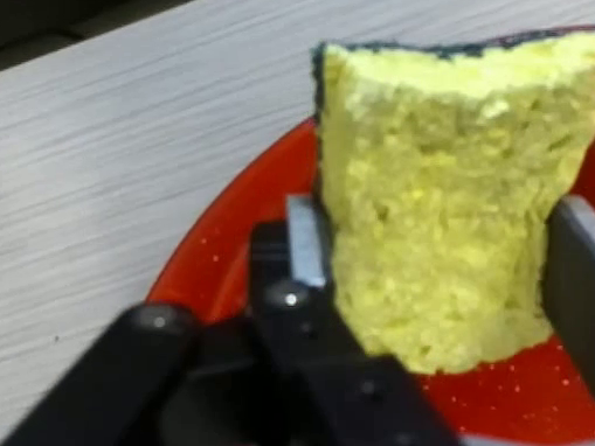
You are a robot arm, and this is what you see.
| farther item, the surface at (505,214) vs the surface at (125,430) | surface at (505,214) |
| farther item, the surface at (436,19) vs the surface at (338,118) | surface at (436,19) |
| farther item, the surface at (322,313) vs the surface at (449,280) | surface at (449,280) |
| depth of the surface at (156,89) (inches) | 9 |
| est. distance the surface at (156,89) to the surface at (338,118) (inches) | 4 |
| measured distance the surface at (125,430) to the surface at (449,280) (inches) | 3 |
